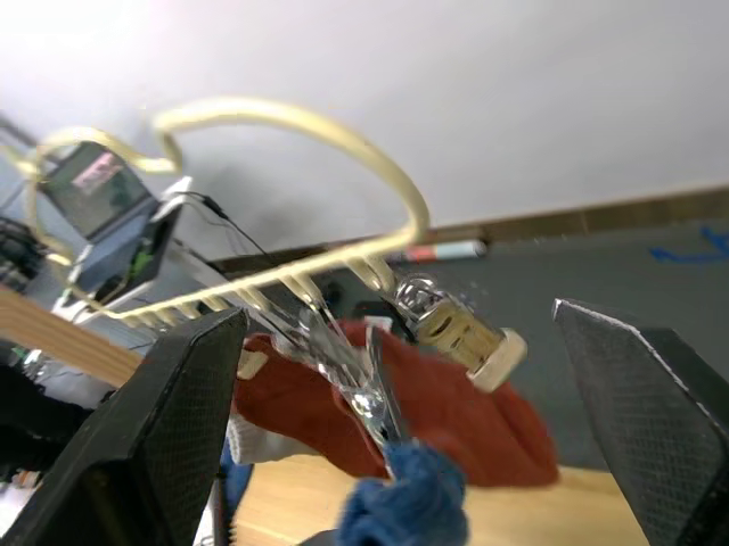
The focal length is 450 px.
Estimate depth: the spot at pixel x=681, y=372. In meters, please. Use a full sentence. Along the camera's viewing axis, the spot at pixel x=681, y=372 is 0.067 meters out.
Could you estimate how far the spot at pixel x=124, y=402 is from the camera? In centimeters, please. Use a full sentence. Relative to the camera, the spot at pixel x=124, y=402 sits at a depth of 6.6 centimeters.
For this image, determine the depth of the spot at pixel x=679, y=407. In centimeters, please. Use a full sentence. In this image, the depth of the spot at pixel x=679, y=407 is roughly 6.5 centimeters.
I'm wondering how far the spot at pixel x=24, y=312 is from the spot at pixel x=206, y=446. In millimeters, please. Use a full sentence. The distance of the spot at pixel x=206, y=446 from the spot at pixel x=24, y=312 is about 560 millimeters.
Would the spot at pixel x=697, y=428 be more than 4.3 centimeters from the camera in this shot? Yep
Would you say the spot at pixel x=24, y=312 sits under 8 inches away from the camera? Nope
